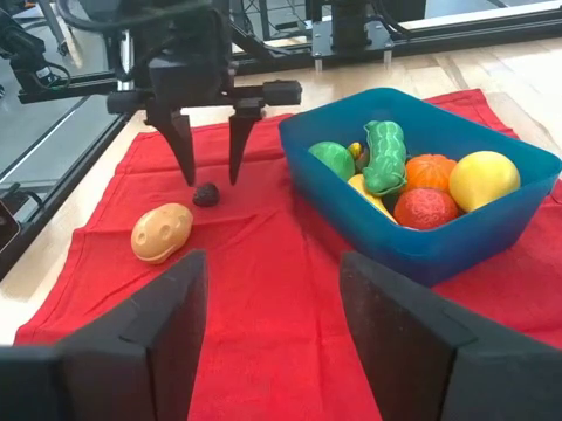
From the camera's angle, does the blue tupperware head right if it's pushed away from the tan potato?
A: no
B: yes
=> B
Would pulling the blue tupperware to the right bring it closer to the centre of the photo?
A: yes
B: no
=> B
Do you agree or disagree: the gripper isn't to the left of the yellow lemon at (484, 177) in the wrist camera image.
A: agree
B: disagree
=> B
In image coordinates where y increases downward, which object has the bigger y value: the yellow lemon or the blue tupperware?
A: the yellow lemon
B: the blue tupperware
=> B
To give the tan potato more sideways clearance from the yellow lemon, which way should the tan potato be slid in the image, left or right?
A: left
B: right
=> A
